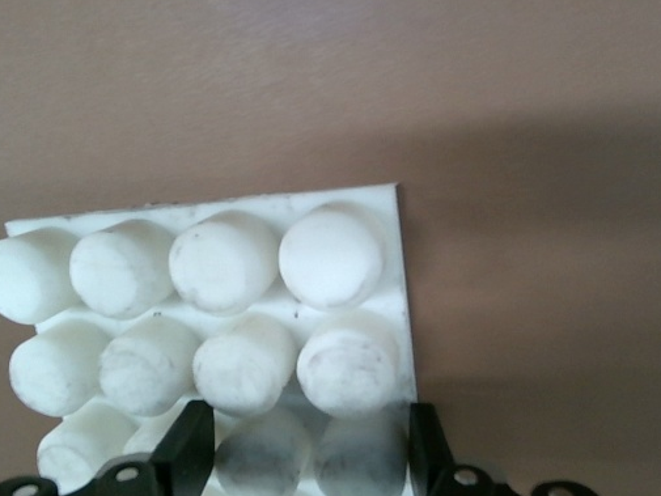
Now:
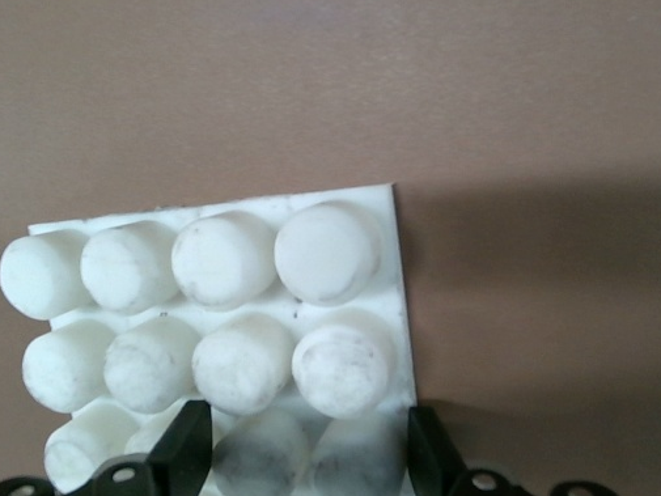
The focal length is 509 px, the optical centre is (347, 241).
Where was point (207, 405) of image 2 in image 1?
moved
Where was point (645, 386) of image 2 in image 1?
[19, 466]
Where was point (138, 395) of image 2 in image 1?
moved
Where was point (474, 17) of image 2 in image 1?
out of view
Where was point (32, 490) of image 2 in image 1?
on the gripper
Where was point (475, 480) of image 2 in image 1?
on the gripper
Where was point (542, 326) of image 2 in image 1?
out of view
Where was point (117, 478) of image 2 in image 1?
on the gripper
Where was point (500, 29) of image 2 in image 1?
out of view
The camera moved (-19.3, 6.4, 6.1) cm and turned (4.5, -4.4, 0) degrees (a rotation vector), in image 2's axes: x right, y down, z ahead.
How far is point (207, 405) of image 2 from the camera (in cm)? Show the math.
Same point in image 1: it moved, so can't triangulate
Depth by eye ≈ 15.2 cm
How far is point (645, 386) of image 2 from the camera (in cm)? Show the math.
Same point in image 1: (19, 466)
Lens distortion: small
Corrected for the turn = (19, 466) rotated by (-4.5, 4.4, 0) degrees = (61, 504)
Parallax in x = 61 − 645 = -584 px
Pixels from centre = 61 − 347 = -286 px
Depth = (focal length × move right − pixels from centre × move ahead) ÷ parallax = (509 × (-19.3) − (-286) × 6.1) ÷ (-584) = (-9823.7 − (-1744.6)) ÷ (-584) = -8079.1 ÷ (-584) = 13.8 cm
